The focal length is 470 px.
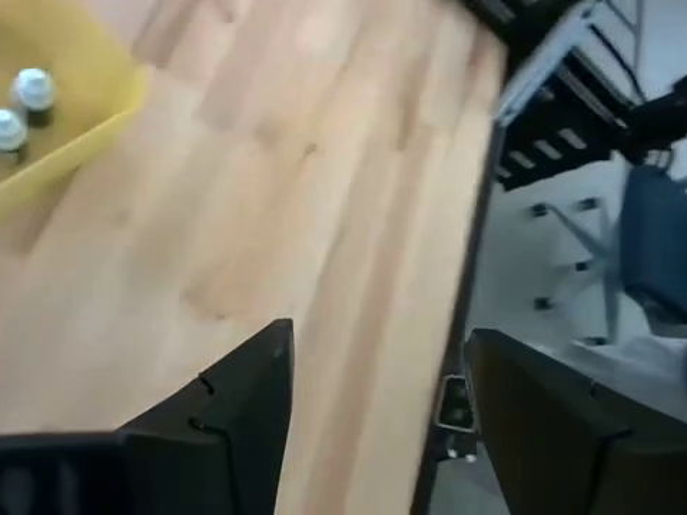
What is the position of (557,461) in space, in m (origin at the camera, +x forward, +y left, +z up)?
(0.069, -0.032, -0.031)

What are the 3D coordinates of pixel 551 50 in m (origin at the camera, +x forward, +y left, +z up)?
(0.495, -0.223, 0.221)

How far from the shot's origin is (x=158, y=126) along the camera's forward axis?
0.318m

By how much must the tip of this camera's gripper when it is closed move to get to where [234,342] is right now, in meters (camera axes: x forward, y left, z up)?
(0.210, 0.086, -0.039)

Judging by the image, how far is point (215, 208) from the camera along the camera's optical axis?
33.0cm

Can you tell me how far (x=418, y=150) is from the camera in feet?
1.459

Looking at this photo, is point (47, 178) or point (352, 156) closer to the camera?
point (47, 178)

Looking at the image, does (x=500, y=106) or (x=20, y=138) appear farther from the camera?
(x=500, y=106)

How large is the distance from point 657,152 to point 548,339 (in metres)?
1.352

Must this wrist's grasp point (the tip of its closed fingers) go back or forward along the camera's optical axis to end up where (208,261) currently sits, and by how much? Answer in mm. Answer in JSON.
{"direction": "forward", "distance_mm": 210}

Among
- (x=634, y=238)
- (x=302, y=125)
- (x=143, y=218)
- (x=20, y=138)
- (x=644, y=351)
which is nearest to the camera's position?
(x=20, y=138)

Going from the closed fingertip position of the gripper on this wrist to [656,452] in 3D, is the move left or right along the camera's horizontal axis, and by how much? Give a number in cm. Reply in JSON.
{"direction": "right", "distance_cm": 2.5}

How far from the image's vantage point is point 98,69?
27.0 cm

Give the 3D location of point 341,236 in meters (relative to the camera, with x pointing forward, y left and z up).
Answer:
(0.381, 0.002, 0.017)

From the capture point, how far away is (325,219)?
37.6cm

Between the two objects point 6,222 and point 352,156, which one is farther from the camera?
point 352,156

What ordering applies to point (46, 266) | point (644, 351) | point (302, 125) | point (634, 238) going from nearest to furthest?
1. point (46, 266)
2. point (302, 125)
3. point (644, 351)
4. point (634, 238)

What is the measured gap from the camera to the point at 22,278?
262mm

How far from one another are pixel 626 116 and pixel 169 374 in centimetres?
66.0

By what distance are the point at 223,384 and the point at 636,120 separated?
2.370 feet

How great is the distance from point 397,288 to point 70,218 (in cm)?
25.0

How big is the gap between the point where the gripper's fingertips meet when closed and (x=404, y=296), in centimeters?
29.9

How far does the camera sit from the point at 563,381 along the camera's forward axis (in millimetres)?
75

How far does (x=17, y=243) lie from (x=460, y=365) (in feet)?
1.140

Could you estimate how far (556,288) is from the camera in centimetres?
191.8

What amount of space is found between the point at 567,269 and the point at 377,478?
1.874 m

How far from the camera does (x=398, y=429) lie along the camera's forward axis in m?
0.378
